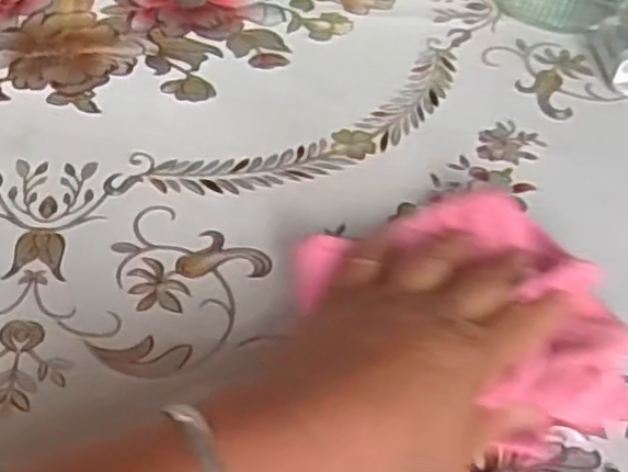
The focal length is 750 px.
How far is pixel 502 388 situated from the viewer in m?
0.327

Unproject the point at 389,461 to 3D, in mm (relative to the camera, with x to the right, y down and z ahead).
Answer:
(26, 82, 281)

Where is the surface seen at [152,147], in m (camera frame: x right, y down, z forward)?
(-0.096, -0.052, 0.437)

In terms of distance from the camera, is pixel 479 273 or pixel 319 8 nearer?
pixel 479 273

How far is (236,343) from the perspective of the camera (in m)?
0.361

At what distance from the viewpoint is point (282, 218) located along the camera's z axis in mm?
415

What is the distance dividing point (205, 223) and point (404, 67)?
183 millimetres

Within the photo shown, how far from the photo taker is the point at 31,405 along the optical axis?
0.322 metres

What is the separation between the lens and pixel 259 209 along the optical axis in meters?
0.417

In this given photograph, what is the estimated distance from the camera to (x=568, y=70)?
52.7 centimetres

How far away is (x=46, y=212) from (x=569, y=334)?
0.266m

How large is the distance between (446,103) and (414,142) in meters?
0.042

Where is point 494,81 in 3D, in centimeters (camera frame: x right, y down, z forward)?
(10.8, -9.6, 51.2)

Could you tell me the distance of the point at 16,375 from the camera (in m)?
0.330

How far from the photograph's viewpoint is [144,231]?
0.397 m

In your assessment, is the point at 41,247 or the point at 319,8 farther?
the point at 319,8

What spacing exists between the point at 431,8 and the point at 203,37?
16.0 cm

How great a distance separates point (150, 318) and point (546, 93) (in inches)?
11.51

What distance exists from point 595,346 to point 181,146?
0.778 feet

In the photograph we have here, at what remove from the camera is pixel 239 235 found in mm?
404
